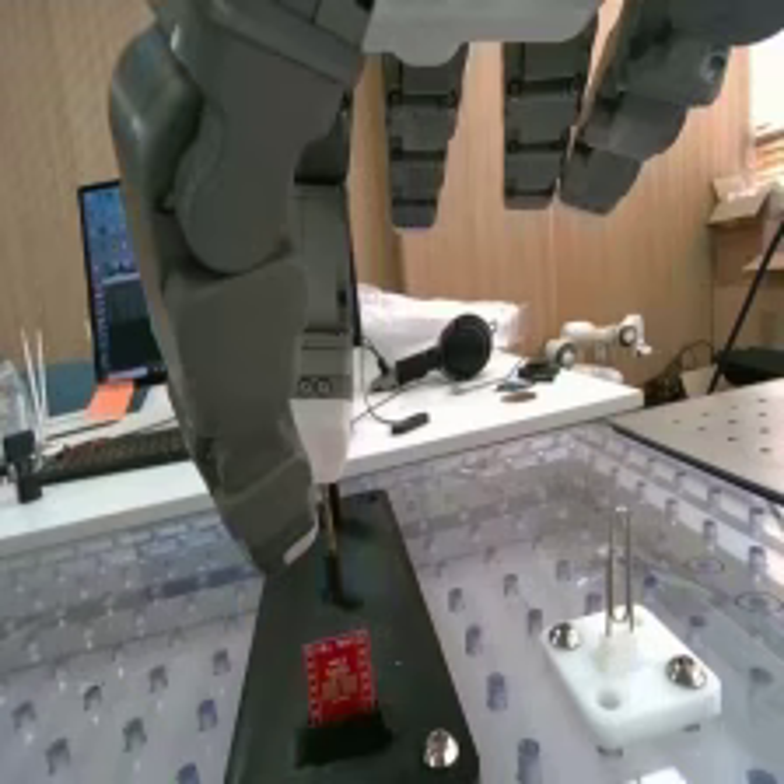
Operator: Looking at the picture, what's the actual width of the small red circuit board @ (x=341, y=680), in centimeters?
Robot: Best guess: 1.8 cm.
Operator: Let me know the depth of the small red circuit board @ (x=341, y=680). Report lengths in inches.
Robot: Around 5.5 in.
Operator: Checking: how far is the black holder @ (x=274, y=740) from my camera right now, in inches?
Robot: 5.6 in, roughly.
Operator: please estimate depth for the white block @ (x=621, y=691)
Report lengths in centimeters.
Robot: The depth is 14.0 cm.
